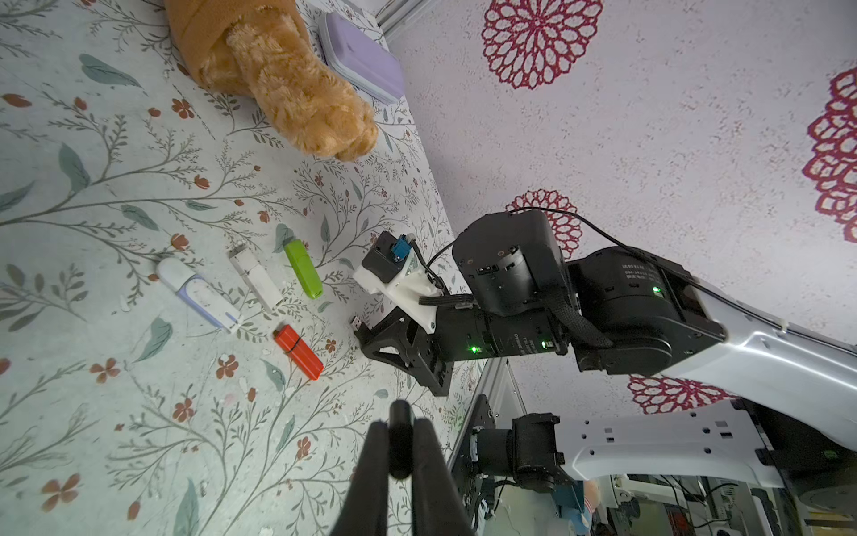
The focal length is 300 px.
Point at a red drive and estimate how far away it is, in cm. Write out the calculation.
Position in the image: (290, 341)
Edge pixels: (280, 331), (320, 373)
Apparent size = sqrt((320 - 280)^2 + (373 - 331)^2) = 58 px
Real size: about 5.5 cm
Depth = focal length * real size / apparent size = 300 * 5.5 / 58 = 28.4 cm
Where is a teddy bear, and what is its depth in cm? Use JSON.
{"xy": [242, 41], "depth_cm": 22.4}
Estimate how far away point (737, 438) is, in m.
0.312
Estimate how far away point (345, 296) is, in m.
0.362
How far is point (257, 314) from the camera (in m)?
0.267
